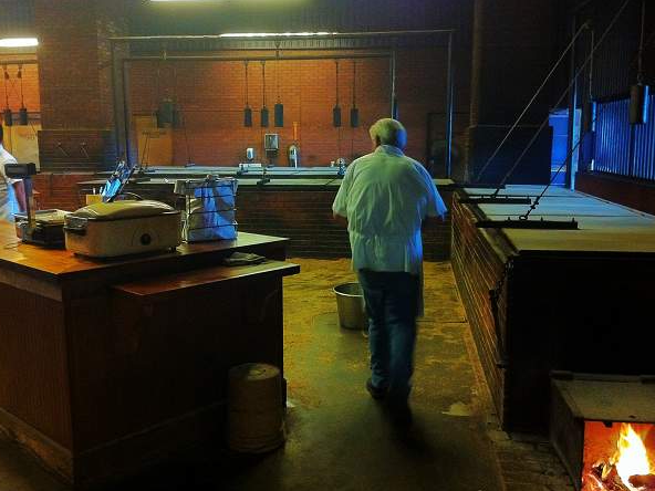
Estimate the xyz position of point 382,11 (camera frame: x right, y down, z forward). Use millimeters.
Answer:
(1038, -4430, 12120)

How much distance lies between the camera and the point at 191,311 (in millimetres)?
3303

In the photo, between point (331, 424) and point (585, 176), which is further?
point (585, 176)

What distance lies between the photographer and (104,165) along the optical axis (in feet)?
34.7

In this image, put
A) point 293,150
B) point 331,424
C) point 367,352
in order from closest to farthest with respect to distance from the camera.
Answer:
point 331,424
point 367,352
point 293,150

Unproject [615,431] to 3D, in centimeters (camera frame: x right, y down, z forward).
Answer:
(135, 87, 297)

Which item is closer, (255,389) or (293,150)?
(255,389)

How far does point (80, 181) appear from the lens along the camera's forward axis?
32.6ft

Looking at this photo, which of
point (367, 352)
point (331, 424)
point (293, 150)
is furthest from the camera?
point (293, 150)

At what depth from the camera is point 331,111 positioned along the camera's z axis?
12774 mm

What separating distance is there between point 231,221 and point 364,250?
0.79 meters

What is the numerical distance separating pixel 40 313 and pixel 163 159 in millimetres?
10876

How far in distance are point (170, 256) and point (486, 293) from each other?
2080 mm

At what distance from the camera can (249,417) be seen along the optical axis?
329 centimetres

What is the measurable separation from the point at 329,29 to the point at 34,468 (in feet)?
34.9

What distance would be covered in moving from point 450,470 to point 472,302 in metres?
2.25

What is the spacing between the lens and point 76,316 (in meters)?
2.86

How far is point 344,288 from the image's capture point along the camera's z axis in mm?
5604

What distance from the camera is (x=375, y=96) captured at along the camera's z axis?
1246cm

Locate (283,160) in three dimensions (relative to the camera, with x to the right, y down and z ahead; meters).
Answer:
(-0.88, -1.71, 12.93)

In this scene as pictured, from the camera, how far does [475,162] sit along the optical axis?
8.17m

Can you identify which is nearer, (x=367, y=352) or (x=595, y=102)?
(x=367, y=352)

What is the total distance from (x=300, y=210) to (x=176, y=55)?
6.07 meters
